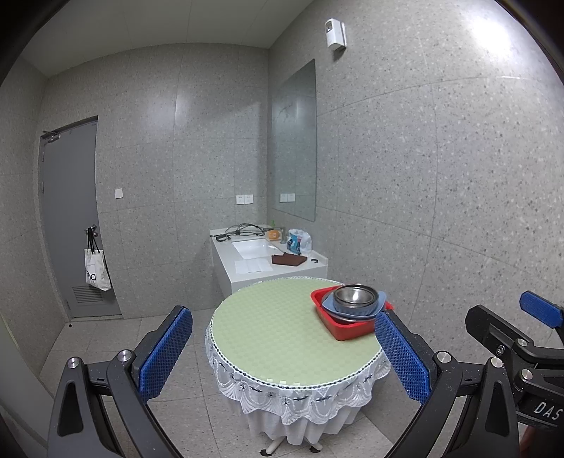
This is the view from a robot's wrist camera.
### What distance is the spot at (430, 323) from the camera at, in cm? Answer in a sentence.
Along the camera's viewing axis, the spot at (430, 323) is 69.8cm out.

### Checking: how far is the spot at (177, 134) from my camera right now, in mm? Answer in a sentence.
Measured from the camera, the spot at (177, 134) is 1670mm away.

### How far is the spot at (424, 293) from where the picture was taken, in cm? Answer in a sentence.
From where the picture was taken, the spot at (424, 293) is about 73.2cm away.

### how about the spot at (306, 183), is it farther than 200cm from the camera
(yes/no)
No.

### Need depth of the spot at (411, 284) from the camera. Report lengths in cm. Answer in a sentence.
The camera is separated from the spot at (411, 284) by 79.1cm.

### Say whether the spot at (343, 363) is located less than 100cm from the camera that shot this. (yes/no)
Yes.

